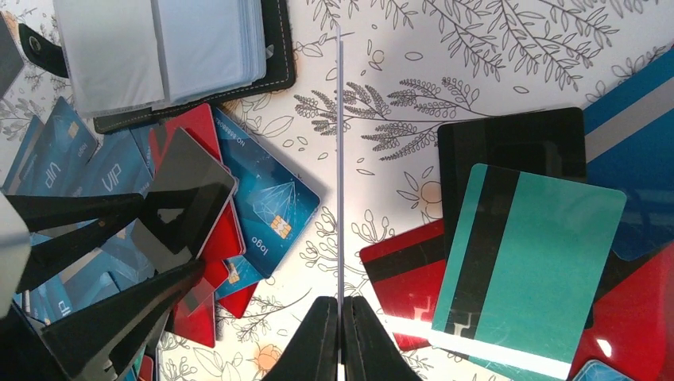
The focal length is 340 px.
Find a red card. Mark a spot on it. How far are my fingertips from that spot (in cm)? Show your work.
Where the fingertips would meet: at (345, 314), depth ≈ 9.5 cm
Red card: at (403, 261), depth ≈ 16.1 cm
Forward = object depth − fingertip depth = 16.1 − 9.5 = 6.6 cm
Right of the fingertips ≈ 2.9 cm
Down from the fingertips ≈ -0.2 cm
Distance = √(forward² + right² + down²) = √(6.6² + 2.9² + (-0.2)²) = 7.2 cm
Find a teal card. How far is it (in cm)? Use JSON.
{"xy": [536, 226], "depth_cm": 13.5}
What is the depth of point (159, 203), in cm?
20.6
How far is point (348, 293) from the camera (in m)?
0.17
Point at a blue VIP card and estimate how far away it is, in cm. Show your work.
Pixel: (630, 115)
Edge pixels: (629, 78), (629, 259)
Size in the image = 259 − 78 = 181 px
Physical size ≈ 6.6 cm
Distance = focal length × physical size ÷ size in the image = 340 × 6.6 ÷ 181 = 12.4 cm
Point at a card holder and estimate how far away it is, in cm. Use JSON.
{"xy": [43, 53], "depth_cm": 21.1}
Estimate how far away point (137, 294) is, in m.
0.16
